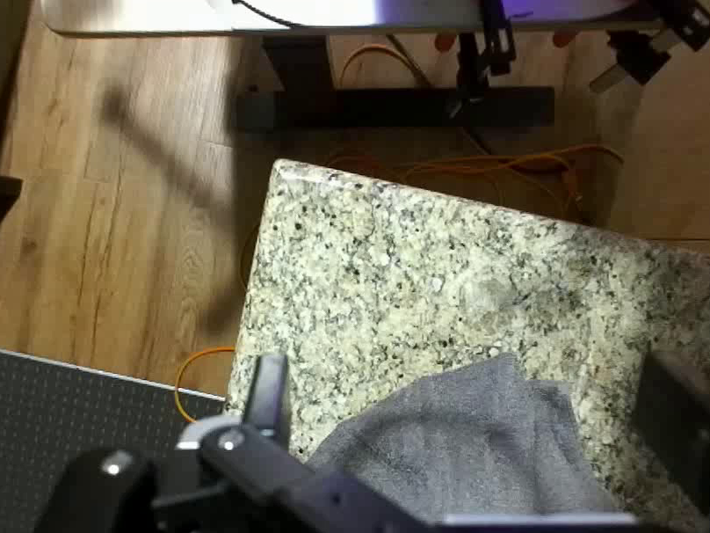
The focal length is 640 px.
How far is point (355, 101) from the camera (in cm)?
140.3
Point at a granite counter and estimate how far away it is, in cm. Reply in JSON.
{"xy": [415, 273], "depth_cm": 62.2}
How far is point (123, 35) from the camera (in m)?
0.575
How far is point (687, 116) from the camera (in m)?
1.125
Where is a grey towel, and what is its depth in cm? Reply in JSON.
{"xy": [454, 448], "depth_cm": 60.5}
